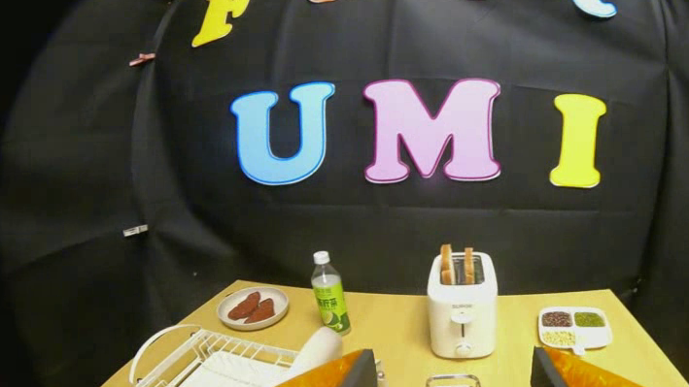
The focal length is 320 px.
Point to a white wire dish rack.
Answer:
(204,368)

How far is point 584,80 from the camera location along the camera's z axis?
2.082ft

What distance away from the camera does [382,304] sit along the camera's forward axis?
0.742 m

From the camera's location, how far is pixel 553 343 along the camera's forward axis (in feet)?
1.400

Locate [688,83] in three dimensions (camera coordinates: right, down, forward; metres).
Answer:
(0.949, -0.450, 0.468)

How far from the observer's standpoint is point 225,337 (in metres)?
0.515

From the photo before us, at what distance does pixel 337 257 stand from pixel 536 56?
2.721 ft

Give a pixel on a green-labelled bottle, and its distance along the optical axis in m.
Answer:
(328, 296), 0.594 m

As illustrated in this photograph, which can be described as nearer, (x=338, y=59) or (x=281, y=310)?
(x=281, y=310)

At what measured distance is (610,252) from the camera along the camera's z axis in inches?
25.99

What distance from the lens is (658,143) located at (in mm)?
583

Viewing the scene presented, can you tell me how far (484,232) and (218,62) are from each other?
101.8cm

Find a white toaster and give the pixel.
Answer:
(462,313)

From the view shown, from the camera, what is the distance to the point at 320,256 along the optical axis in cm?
60.0

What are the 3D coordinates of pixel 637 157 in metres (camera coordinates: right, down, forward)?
(0.797, -0.150, 0.611)

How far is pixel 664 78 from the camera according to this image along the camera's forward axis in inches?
21.52

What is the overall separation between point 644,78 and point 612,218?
533 millimetres

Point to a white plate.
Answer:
(317, 347)

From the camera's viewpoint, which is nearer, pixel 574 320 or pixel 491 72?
pixel 574 320

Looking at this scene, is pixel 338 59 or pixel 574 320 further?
pixel 338 59

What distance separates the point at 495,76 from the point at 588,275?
2.334ft
